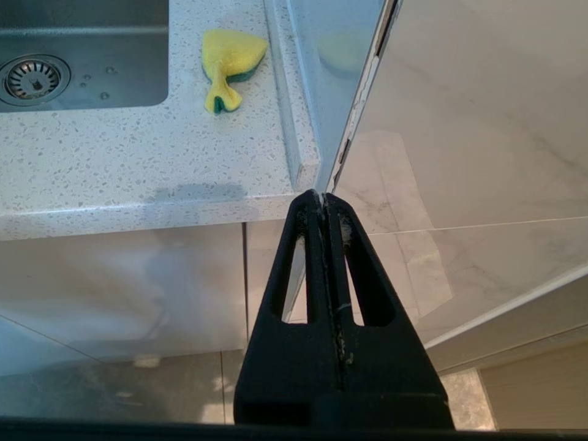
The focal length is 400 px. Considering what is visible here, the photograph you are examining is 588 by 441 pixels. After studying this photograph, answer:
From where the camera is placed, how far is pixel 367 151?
24.4 centimetres

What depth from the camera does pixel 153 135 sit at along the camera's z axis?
321 millimetres

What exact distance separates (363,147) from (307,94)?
0.086 metres

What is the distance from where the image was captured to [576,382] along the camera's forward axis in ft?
2.481

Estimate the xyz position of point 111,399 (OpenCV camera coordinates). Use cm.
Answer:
(-45.4, 44.6, 96.7)

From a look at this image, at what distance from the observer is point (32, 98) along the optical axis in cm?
58.7

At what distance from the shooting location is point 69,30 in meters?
0.660

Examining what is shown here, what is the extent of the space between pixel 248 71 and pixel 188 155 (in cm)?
10.1

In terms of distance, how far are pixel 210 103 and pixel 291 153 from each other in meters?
0.085

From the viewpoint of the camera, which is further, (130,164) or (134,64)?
(134,64)

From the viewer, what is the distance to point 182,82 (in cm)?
35.2

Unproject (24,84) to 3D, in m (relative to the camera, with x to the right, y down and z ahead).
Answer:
(-0.416, -0.209, 0.597)

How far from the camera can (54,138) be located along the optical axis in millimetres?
311

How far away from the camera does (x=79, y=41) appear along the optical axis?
64.8 centimetres

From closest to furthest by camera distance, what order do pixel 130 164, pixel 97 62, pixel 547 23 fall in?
1. pixel 547 23
2. pixel 130 164
3. pixel 97 62

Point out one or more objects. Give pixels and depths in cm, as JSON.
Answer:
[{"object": "sponge", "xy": [229, 62], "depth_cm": 34.4}]

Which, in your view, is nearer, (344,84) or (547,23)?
(547,23)

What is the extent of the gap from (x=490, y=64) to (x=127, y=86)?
22.31 inches
